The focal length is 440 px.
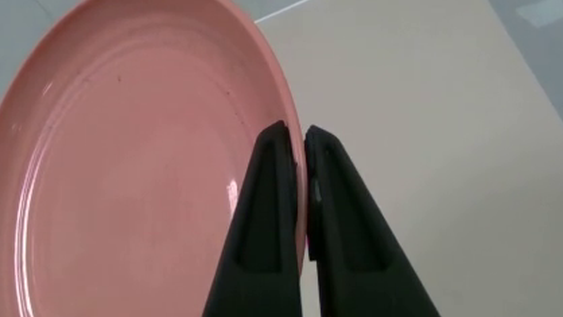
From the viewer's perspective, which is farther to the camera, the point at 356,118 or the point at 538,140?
the point at 356,118

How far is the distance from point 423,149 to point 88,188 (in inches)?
11.85

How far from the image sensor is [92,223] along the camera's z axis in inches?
6.91

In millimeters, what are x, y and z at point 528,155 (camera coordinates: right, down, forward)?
(193, -2, 347)

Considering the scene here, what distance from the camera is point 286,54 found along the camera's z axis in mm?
601

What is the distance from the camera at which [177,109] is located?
165mm

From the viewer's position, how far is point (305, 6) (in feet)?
2.187

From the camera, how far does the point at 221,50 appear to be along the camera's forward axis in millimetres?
149

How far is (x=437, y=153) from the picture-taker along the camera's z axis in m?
0.388

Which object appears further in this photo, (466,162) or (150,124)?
(466,162)

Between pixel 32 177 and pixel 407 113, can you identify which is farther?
pixel 407 113

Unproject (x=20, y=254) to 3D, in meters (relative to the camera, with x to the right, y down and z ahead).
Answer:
(-0.114, 0.042, 0.185)

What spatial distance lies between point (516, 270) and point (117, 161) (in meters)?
0.268

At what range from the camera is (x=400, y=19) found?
53.3cm

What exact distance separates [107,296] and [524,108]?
0.357 metres

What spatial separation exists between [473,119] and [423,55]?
112 millimetres

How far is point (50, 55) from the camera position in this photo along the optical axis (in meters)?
0.190

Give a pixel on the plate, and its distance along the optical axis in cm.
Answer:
[121,165], 17.5 cm
